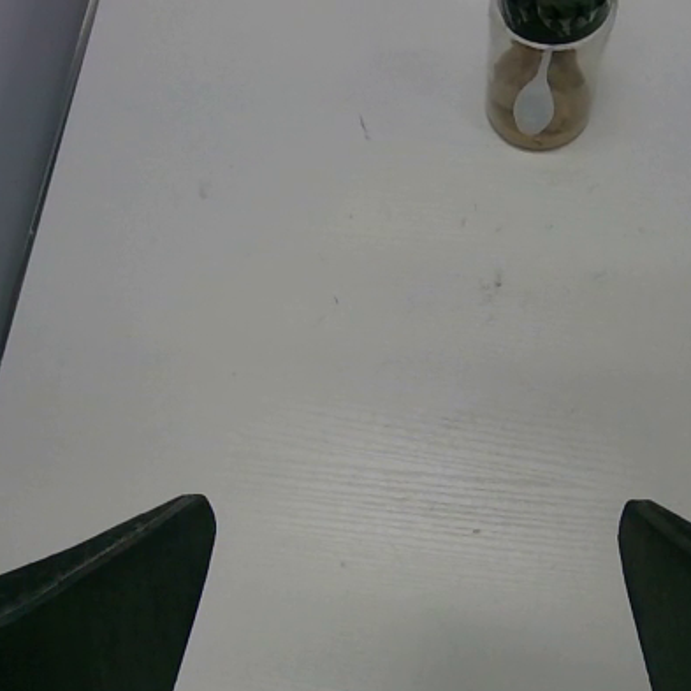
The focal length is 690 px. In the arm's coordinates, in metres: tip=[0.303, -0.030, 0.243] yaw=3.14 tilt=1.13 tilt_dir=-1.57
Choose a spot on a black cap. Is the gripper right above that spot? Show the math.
Black cap: pixel (556, 27)
Spot straight below the gripper: (438, 566)
Error right in the picture: about 0.058 m
Error up in the picture: about 0.251 m
Picture right, in the arm's axes = (cos(yaw), sin(yaw)) = (cos(3.14), sin(3.14)) = (-1.000, 0.002)
Picture up, in the arm's axes = (-sin(yaw), cos(yaw)) = (-0.002, -1.000)
Move = error right * picture right + error up * picture up = 0.058 * (-1.000, 0.002) + 0.251 * (-0.002, -1.000) = (-0.059, -0.251) m
Target = tip + move = (0.303, -0.030) + (-0.059, -0.251) = (0.244, -0.281) m
Length of the move = sqrt((-0.059)^2 + (-0.251)^2) = 0.258 m
Lined up (within 0.02 m)? 0.258 >= 0.02, so no
